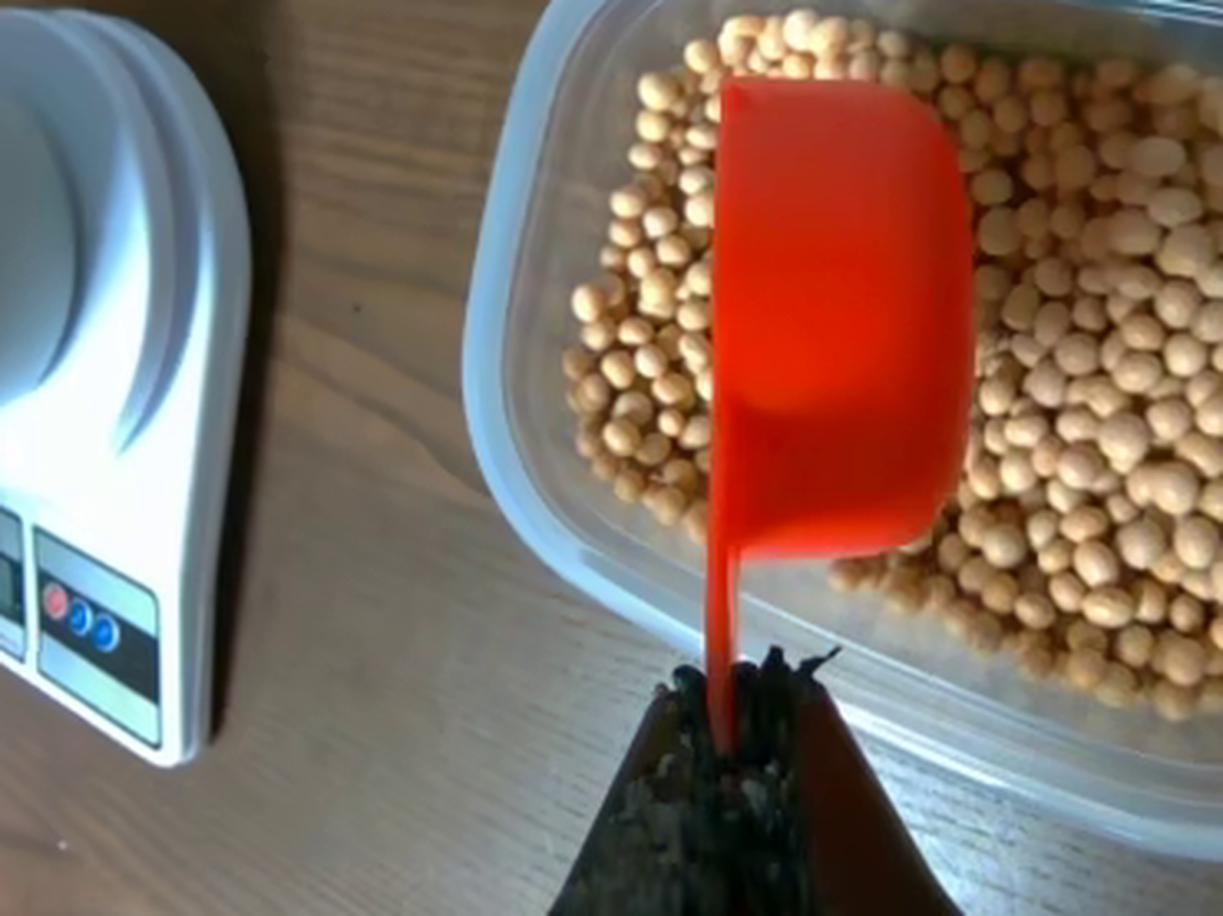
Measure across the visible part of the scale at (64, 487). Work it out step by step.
True size ≈ 22.0 cm
Edges: (53, 697), (103, 18)
Apparent size = √((103 - 53)² + (697 - 18)²) = 681 px
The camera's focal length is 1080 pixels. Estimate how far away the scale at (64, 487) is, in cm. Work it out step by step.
Distance from the camera = focal length × true size / apparent size = 1080 × 22.0 / 681 = 34.9 cm
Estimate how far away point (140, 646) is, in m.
0.325
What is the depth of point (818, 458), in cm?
10.9
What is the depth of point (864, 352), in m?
0.110
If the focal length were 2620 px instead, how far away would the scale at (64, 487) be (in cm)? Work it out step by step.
Distance from the camera = focal length × true size / apparent size = 2620 × 22.0 / 681 = 84.6 cm
